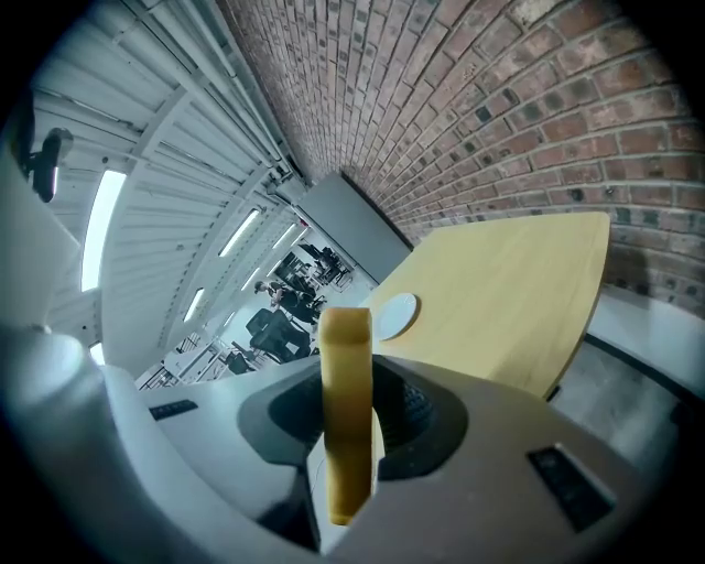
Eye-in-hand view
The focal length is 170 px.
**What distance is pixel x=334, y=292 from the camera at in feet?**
14.2 feet

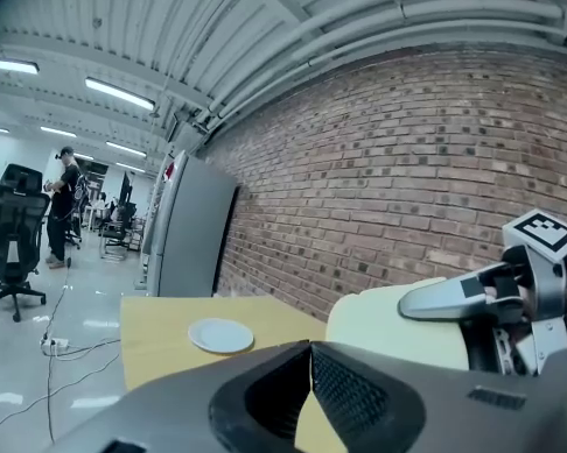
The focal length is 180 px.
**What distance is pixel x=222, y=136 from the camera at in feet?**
9.3 feet

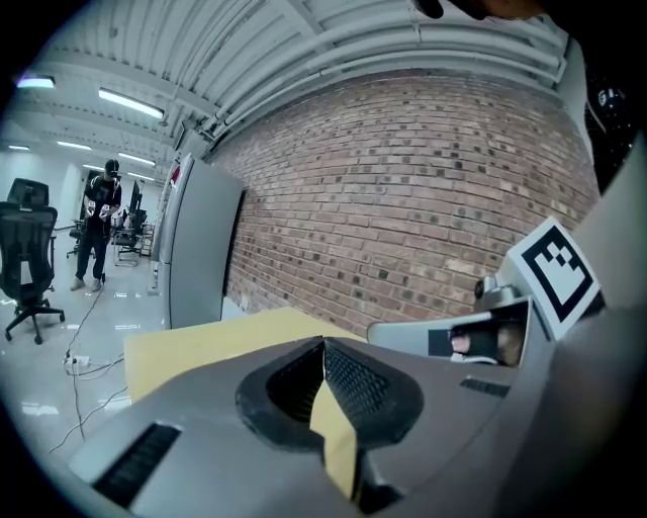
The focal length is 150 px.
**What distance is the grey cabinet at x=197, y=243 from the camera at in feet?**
3.5 feet

